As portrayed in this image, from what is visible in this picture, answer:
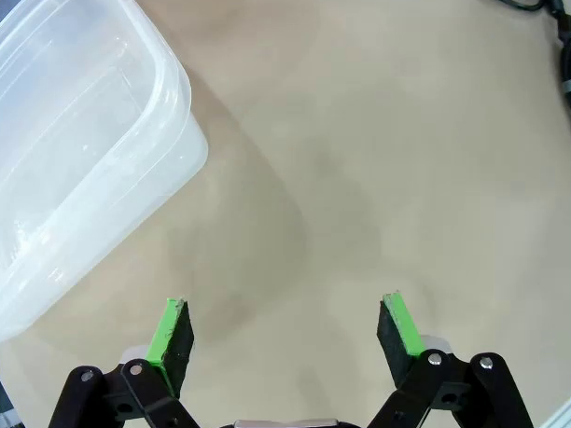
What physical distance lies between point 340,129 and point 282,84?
0.199ft

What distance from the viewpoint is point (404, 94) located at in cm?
24.7

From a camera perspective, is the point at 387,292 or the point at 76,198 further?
the point at 387,292

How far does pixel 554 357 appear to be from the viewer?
0.205 meters

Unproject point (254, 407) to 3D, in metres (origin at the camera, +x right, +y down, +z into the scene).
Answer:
(-0.024, 0.151, 0.234)

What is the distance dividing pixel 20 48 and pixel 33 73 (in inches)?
1.28

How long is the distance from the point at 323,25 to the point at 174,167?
179 mm

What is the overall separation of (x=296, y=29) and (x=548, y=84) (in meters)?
0.242

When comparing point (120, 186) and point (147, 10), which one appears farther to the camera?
point (147, 10)

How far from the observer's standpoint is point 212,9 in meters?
0.280

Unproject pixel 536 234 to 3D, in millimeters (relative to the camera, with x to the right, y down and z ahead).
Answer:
(204, 16, 221)

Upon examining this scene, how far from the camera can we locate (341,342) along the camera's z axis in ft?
0.762

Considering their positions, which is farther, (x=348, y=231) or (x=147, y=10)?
(x=147, y=10)

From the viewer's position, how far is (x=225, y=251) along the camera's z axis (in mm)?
250

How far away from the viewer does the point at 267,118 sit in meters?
0.259

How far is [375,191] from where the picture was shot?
0.242 metres

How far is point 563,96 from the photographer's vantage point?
22.8 centimetres
